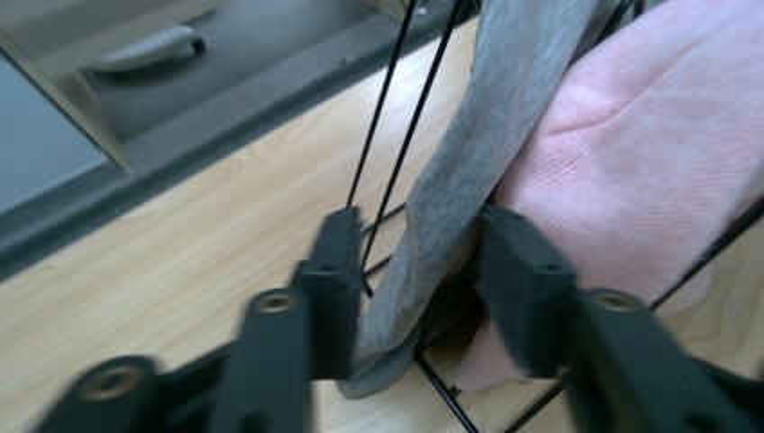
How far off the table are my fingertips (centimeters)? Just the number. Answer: 14.5
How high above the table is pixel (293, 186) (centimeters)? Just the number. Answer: 0.0
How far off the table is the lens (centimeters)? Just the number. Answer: 24.3
